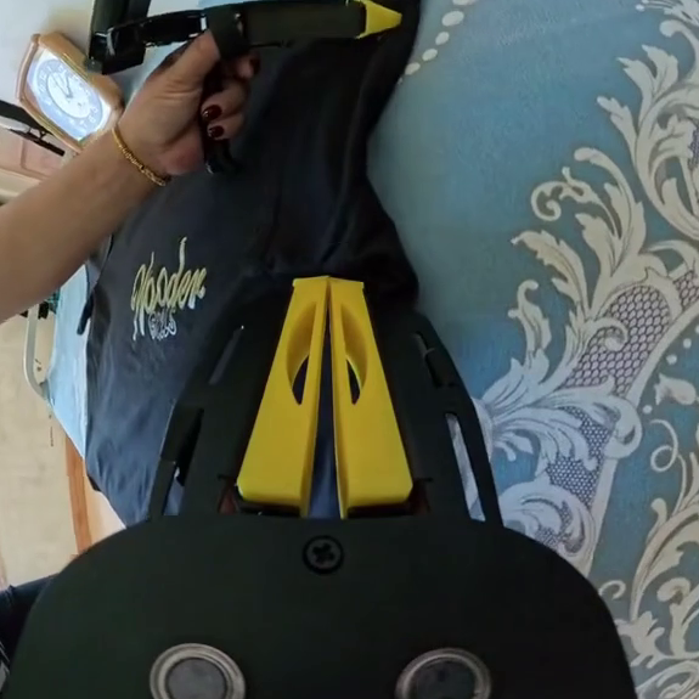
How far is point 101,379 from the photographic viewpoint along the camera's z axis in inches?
18.81

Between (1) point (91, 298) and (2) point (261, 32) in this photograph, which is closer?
(2) point (261, 32)

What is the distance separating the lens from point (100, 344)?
0.487 m

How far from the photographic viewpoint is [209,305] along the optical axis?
27.7cm

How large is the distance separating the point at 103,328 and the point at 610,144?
65.3 centimetres

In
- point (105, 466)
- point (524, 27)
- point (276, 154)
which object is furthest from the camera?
point (105, 466)

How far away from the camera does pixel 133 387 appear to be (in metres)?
0.380

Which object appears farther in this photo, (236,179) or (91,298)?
(91,298)

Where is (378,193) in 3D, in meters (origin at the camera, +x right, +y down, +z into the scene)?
(0.018, -0.091, 0.186)

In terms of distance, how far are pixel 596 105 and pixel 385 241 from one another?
0.130 metres

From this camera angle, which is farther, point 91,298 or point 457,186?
point 91,298

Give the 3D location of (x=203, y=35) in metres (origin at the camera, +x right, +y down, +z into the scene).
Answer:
(-0.090, -0.193, 0.139)

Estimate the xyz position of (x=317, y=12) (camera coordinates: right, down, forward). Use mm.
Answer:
(-16, -207, 143)

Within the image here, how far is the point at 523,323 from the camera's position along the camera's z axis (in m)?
0.138

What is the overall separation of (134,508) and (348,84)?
0.497 meters

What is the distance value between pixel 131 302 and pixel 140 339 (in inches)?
2.81

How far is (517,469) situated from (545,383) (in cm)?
3.9

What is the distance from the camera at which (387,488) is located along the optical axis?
6.7 centimetres

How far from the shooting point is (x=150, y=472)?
1.076 feet

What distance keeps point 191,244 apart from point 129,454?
276 mm

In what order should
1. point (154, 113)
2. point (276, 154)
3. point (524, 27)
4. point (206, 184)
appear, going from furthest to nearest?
1. point (206, 184)
2. point (276, 154)
3. point (154, 113)
4. point (524, 27)

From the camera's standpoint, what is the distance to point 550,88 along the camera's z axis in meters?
0.121

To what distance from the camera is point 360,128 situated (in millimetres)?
183
